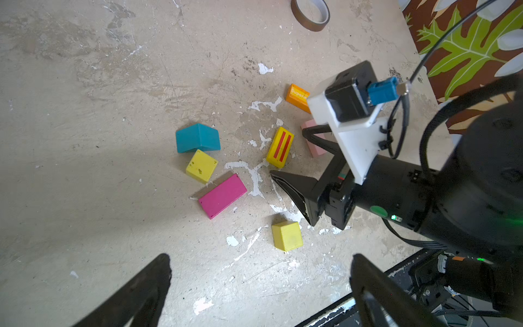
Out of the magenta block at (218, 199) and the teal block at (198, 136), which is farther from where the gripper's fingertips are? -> The teal block.
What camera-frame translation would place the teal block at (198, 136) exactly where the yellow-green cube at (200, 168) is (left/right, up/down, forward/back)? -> Right by 5 mm, down by 37 mm, back by 9 mm.
